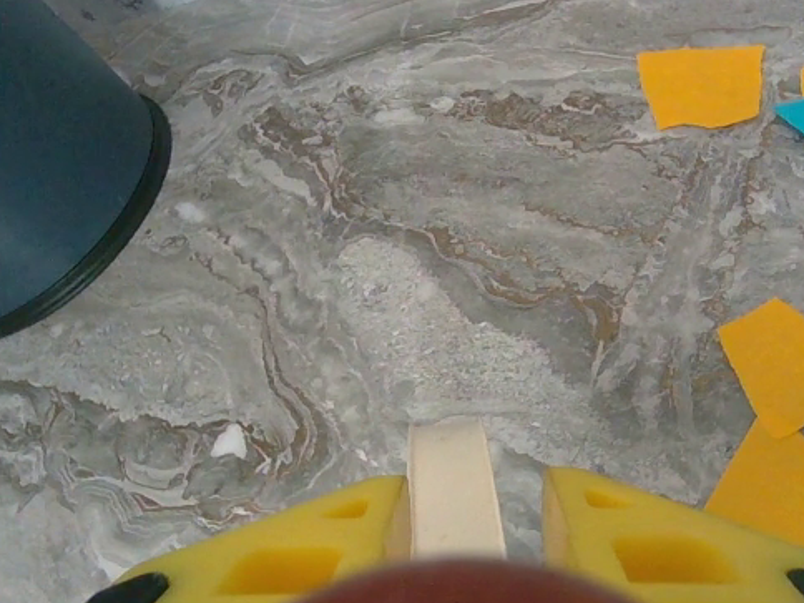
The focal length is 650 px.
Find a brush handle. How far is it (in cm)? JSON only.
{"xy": [454, 489], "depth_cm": 9.8}
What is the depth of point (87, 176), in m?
0.422
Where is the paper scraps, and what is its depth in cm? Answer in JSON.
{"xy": [700, 83], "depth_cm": 35.4}
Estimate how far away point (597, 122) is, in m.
0.364
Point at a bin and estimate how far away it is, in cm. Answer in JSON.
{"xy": [19, 156], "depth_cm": 38.3}
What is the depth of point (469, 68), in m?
0.423
